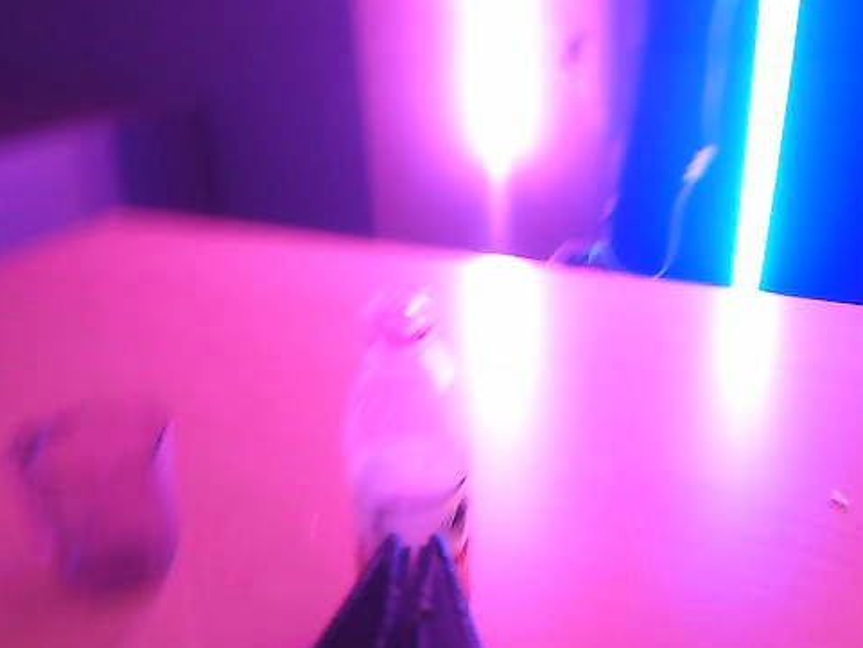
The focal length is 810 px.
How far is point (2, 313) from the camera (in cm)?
91.9
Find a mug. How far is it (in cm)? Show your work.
Pixel: (97, 489)
Opposite edges: (90, 406), (101, 589)
Apparent size = sqrt((101 - 90)^2 + (589 - 406)^2) = 183 px
Physical size: about 11.3 cm
Distance from the camera = focal length * physical size / apparent size = 810 * 11.3 / 183 = 50.0 cm
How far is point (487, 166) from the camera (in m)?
1.794
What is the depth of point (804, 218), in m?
1.365
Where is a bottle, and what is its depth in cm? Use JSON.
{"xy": [404, 426], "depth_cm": 40.6}
